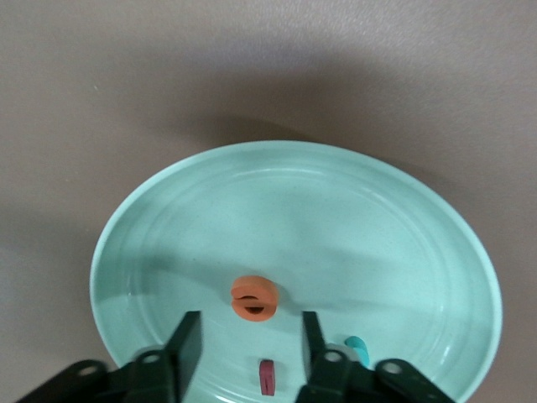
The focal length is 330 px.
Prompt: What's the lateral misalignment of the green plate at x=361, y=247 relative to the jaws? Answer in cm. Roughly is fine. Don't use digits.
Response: five centimetres to the right

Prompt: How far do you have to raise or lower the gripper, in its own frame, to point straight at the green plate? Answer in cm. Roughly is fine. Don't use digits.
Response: four centimetres up

